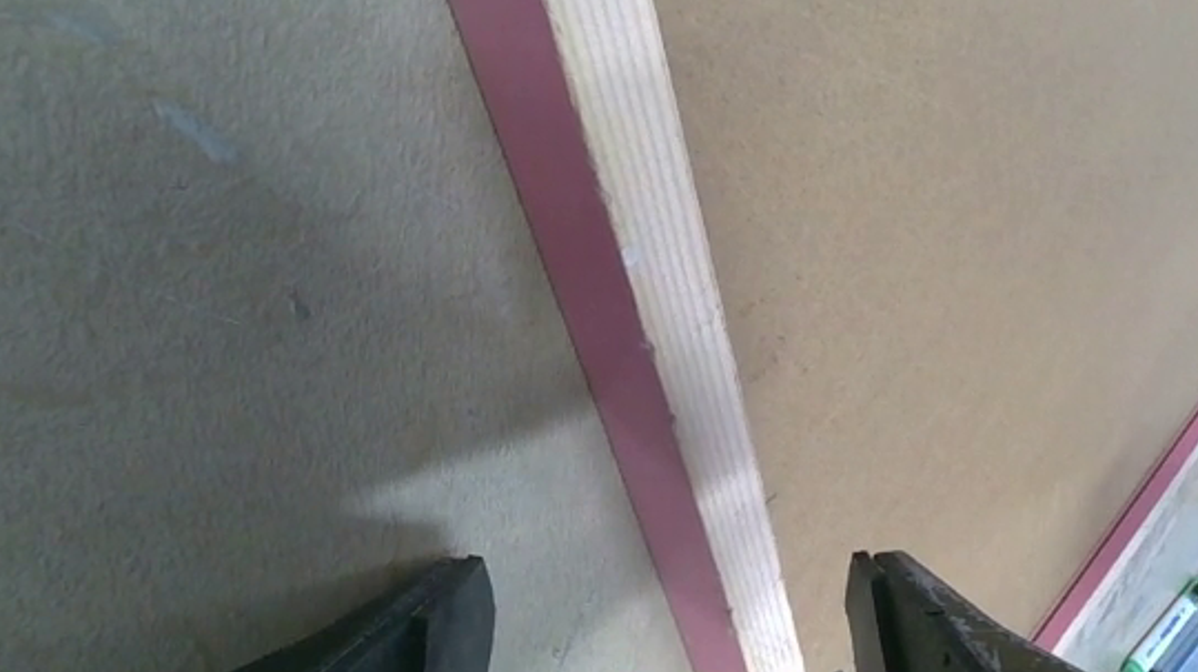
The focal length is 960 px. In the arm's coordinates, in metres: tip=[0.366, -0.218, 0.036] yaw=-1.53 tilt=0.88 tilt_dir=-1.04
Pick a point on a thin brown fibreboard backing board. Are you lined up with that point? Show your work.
Thin brown fibreboard backing board: pixel (979, 49)
Spot straight below the gripper: (567, 512)
Error right in the picture ≈ 0.115 m
Error up in the picture ≈ 0.068 m
Picture right, in the arm's axes = (cos(yaw), sin(yaw)) = (cos(-1.53), sin(-1.53)) = (0.041, -0.999)
Picture up, in the arm's axes = (-sin(yaw), cos(yaw)) = (0.999, 0.041)
Move = error right × picture right + error up × picture up = 0.115 × (0.041, -0.999) + 0.068 × (0.999, 0.041) = (0.073, -0.112) m
New position = tip + move = (0.366, -0.218) + (0.073, -0.112) = (0.439, -0.330) m
Length of the move = √(0.073² + (-0.112)²) = 0.134 m
Lined up (within 0.02 m)? 0.134 ≥ 0.02, so no
